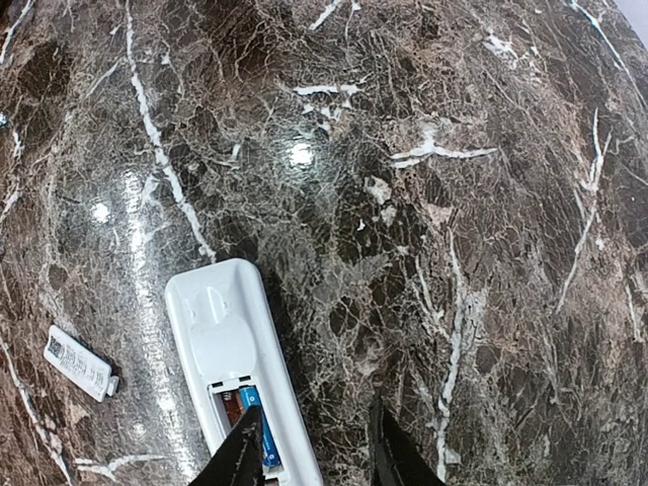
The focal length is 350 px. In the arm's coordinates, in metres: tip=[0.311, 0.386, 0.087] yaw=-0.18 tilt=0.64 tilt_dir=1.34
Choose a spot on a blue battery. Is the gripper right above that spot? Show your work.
Blue battery: at (250, 397)
Where the gripper would land: (311, 374)
Offset right in the picture ≈ -0.028 m
Offset up in the picture ≈ -0.008 m
Picture right, in the arm's axes = (cos(yaw), sin(yaw)) = (cos(-0.18), sin(-0.18)) = (0.984, -0.179)
Picture up, in the arm's axes = (-sin(yaw), cos(yaw)) = (0.179, 0.984)
Move = offset right · picture right + offset up · picture up = -0.028 · (0.984, -0.179) + (-0.008) · (0.179, 0.984) = (-0.029, -0.003) m
Target = tip + move = (0.311, 0.386) + (-0.029, -0.003) = (0.282, 0.383) m
Distance to move = √((-0.029)² + (-0.003)²) = 0.029 m
Lined up (within 0.02 m)? 0.029 ≥ 0.02, so no
